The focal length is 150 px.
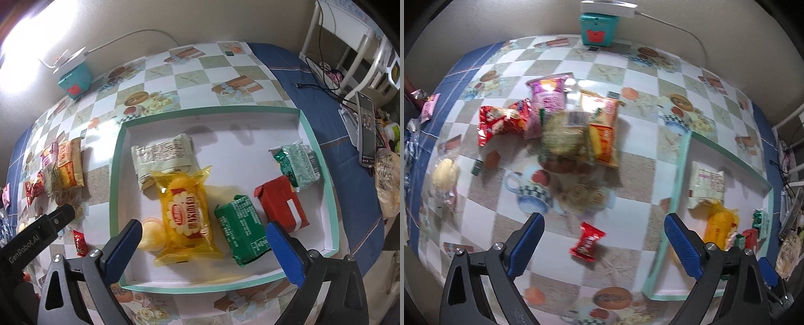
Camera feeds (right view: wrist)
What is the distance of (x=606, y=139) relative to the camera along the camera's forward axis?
6.84 inches

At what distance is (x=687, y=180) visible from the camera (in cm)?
19.3

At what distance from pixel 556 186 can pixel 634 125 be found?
136mm

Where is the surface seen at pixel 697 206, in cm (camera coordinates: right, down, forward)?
(12.6, 4.6, 17.4)

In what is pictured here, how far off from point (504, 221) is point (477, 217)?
2.00 inches

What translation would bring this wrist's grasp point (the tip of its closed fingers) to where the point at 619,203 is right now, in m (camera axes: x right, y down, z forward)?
(0.020, 0.004, 0.051)

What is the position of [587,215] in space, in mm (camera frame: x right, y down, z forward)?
(-18, 50, 175)

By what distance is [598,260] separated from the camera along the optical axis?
0.160m

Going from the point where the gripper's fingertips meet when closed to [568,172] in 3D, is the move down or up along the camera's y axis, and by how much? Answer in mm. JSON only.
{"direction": "up", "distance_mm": 34}

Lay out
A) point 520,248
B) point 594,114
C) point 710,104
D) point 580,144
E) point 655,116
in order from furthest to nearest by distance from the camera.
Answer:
1. point 710,104
2. point 655,116
3. point 594,114
4. point 580,144
5. point 520,248

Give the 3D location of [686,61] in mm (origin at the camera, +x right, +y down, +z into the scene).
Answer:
(218, -289, 281)

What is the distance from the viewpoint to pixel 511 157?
185 mm

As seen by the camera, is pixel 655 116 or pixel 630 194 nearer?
pixel 630 194

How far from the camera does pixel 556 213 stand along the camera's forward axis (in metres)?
0.172

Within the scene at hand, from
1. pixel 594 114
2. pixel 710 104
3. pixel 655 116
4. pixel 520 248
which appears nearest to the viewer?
pixel 520 248

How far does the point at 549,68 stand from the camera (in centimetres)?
23.7

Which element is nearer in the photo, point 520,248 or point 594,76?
point 520,248

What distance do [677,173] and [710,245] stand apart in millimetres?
144

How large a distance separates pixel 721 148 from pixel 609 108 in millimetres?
183

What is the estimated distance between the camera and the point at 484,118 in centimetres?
15.8

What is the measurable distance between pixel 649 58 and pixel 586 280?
0.430 meters

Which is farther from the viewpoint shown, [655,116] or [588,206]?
[655,116]

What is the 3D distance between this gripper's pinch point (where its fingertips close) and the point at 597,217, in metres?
0.049

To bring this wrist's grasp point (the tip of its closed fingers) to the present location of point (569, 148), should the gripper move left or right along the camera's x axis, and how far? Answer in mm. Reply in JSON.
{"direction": "left", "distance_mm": 34}

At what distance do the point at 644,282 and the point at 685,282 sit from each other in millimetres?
68

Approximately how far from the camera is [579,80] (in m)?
0.230

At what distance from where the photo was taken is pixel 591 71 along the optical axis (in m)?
0.240
